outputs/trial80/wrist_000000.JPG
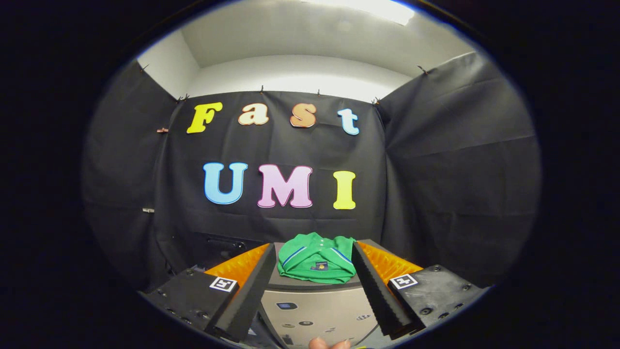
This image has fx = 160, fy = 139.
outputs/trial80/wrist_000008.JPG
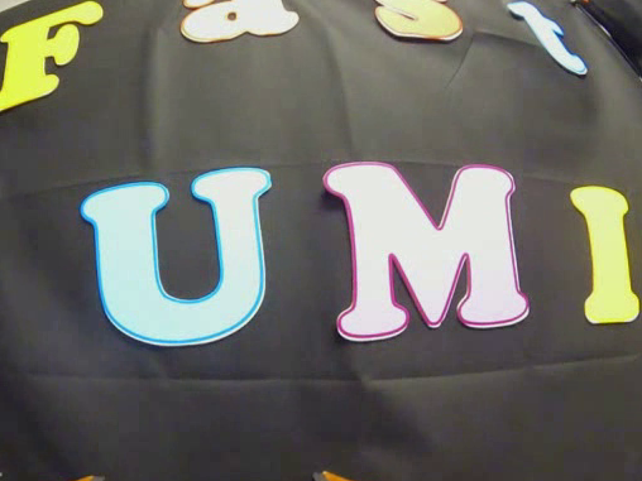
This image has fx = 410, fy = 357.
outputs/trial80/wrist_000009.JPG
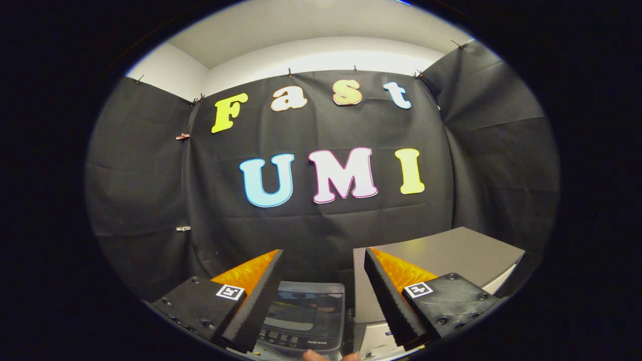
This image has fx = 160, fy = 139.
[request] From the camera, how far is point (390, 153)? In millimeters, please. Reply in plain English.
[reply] Point (390, 153) sits 880 mm from the camera.
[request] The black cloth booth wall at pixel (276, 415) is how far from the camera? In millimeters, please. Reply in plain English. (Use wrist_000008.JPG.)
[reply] The estimated depth of the black cloth booth wall at pixel (276, 415) from the camera is 593 mm.
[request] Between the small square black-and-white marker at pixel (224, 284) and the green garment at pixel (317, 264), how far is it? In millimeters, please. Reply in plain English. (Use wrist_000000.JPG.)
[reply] The vector from the green garment at pixel (317, 264) to the small square black-and-white marker at pixel (224, 284) has a length of 322 mm.
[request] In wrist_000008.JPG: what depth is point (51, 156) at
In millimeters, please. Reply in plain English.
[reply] Point (51, 156) is at a depth of 676 mm.
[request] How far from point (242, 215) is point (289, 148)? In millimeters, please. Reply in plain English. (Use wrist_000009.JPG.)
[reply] The real-world distance between point (289, 148) and point (242, 215) is approximately 527 mm.
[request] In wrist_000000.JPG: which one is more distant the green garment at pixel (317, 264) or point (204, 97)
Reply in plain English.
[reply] Seen from the camera, of the green garment at pixel (317, 264) and point (204, 97) the further one is point (204, 97).
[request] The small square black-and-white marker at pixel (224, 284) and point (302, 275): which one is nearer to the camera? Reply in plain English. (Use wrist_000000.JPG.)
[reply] Depth-wise, of the small square black-and-white marker at pixel (224, 284) and point (302, 275), the nearer is the small square black-and-white marker at pixel (224, 284).
